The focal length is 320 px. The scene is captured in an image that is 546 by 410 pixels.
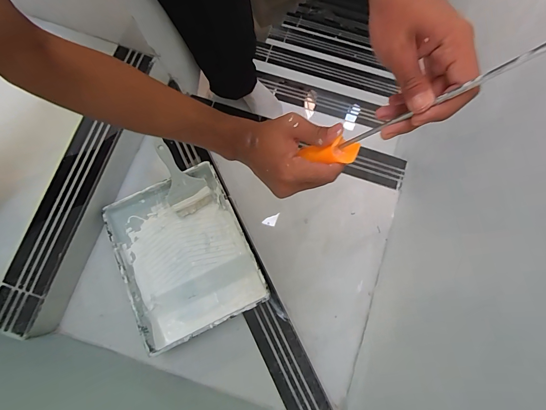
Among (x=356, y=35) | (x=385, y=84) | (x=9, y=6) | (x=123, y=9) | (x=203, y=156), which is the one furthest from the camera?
(x=356, y=35)

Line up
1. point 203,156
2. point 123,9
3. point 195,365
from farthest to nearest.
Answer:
point 203,156, point 195,365, point 123,9

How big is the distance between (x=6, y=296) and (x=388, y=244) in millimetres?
903

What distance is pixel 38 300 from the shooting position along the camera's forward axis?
0.668 m

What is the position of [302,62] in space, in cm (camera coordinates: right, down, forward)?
(13.8, -67.4, 149.6)

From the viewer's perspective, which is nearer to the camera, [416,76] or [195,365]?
[416,76]

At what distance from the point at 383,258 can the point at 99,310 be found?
2.362ft

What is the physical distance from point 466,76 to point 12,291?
86.6cm

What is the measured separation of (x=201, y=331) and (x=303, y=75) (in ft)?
3.955

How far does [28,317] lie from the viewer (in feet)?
2.154

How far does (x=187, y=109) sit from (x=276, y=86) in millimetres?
910

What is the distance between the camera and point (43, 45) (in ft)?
1.028

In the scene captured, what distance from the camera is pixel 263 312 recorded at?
0.742 metres

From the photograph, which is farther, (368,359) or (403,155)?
(403,155)

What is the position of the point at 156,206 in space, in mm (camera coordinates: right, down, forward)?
(-285, 3, 771)

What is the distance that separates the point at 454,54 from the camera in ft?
0.769

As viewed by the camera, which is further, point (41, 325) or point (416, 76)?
point (41, 325)

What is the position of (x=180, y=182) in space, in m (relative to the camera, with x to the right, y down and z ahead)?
(-0.220, -0.053, 0.751)

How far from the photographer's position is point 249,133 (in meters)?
0.360

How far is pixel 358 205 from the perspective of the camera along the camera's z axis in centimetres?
90.0

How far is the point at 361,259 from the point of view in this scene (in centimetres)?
87.6

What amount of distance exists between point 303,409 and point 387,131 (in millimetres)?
683

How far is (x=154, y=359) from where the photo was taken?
71.7 centimetres
